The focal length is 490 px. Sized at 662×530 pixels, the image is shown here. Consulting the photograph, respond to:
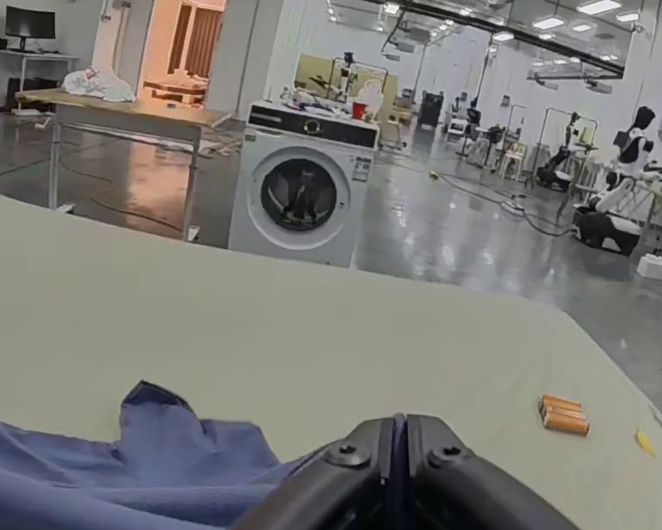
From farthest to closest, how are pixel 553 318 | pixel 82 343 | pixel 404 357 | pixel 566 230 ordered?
pixel 566 230 → pixel 553 318 → pixel 404 357 → pixel 82 343

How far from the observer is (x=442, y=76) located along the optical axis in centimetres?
760.9

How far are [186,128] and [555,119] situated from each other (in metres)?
7.03

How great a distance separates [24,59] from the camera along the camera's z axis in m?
4.85

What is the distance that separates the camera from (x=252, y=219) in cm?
221.7

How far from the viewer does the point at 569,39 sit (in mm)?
7391

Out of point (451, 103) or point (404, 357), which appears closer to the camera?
point (404, 357)

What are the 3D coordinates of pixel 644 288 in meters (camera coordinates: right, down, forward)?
(2.514, 0.250, 3.389)

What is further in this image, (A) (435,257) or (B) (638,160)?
(B) (638,160)

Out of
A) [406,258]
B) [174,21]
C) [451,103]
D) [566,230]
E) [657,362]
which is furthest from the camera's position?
[451,103]

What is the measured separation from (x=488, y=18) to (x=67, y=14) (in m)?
6.89

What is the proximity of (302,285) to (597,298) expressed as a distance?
9.079 ft

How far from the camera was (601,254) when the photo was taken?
4.25 meters

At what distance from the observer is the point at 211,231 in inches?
114.89

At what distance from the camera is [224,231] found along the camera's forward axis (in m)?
2.98

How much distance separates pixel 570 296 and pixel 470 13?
658.1cm

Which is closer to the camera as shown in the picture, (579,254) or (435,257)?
(435,257)

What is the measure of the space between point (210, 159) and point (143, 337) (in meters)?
4.47

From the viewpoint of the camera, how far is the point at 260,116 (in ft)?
6.76

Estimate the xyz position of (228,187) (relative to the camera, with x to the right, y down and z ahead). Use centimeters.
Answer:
(-87.0, -63.4, 400.8)

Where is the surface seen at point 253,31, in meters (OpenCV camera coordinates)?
(-1.184, -3.257, 6.350)

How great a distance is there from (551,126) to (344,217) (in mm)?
6597

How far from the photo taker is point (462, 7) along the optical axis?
763.5 centimetres
